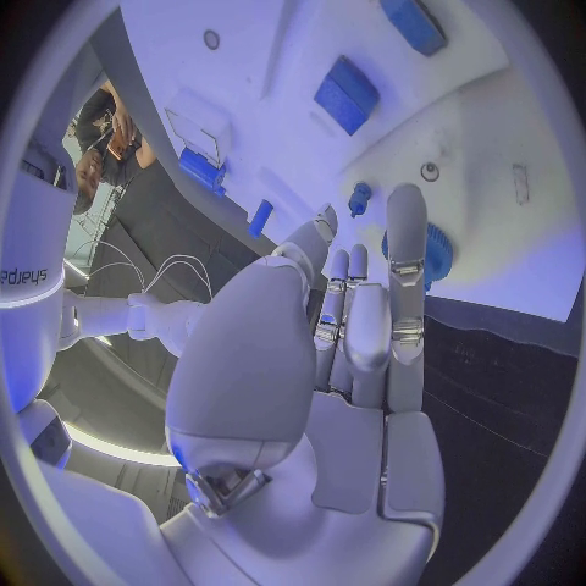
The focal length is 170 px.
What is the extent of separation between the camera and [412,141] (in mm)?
58

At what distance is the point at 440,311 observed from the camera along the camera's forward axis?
173 millimetres

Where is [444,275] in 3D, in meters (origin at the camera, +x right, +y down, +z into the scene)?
(0.112, -0.011, 0.094)

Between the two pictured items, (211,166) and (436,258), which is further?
(211,166)

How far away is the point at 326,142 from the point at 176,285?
142.6 centimetres

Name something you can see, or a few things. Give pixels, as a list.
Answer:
- blue gear (427,253)

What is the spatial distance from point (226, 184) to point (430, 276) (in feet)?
0.981

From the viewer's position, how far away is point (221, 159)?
14.8cm

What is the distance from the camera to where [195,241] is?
4.041ft

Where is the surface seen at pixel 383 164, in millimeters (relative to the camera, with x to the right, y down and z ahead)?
(53, -63, 80)

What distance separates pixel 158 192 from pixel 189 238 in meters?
0.498

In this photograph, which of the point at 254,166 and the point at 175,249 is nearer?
the point at 254,166

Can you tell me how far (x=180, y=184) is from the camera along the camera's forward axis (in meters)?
0.483

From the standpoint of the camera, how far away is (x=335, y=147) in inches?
3.51

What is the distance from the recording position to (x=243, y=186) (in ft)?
0.703

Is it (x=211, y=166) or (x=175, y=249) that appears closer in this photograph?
(x=211, y=166)

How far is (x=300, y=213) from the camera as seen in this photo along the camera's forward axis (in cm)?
18.3

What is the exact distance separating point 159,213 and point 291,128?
161.9 cm
